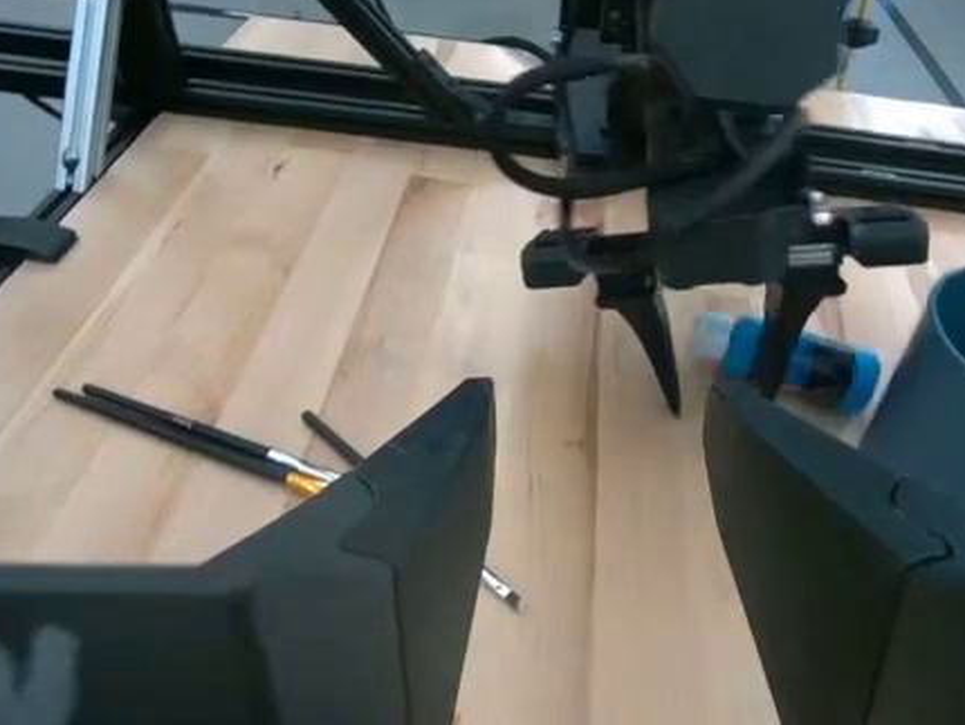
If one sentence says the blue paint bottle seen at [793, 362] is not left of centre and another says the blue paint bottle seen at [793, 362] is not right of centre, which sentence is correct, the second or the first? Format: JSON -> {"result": "the first"}
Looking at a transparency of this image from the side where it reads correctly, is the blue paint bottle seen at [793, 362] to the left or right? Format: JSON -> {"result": "right"}
